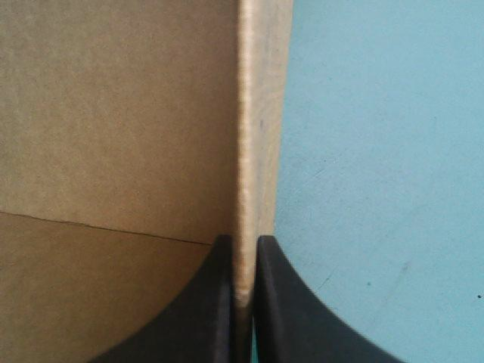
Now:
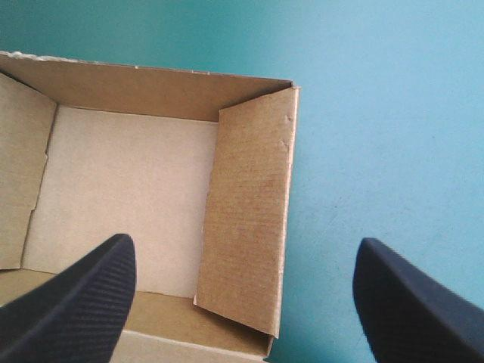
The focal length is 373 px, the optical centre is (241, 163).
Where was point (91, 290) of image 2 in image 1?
on the gripper
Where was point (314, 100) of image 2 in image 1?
[331, 49]
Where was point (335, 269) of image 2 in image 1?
[308, 221]
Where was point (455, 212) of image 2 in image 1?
[436, 193]
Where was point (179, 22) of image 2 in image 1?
out of view
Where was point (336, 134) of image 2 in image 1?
[343, 90]
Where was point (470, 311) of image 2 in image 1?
on the gripper
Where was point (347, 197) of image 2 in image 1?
[338, 155]
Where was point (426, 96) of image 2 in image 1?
[439, 76]
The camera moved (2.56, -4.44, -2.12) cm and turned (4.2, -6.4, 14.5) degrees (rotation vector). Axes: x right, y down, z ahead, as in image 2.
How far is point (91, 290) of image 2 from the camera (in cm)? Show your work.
Match in image 1: it moves with the camera, so can't triangulate
Depth by eye: about 9.0 cm
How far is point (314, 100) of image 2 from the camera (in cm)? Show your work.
Match in image 1: (331, 49)
Lens distortion: small
With the camera's turn undone = (331, 49) rotated by (-4.2, 6.4, -14.5) degrees = (345, 51)
Disparity in y = 51 - 100 = -49 px
Pixels from centre = 51 - 163 = -112 px
Depth = (focal length * move down - pixels from centre * move ahead) / disparity = (373 * (-4.44) - (-112) * (-2.12)) / (-49) = (-1656.12 - 237.44) / (-49) = -1893.56 / (-49) = 38.6 cm
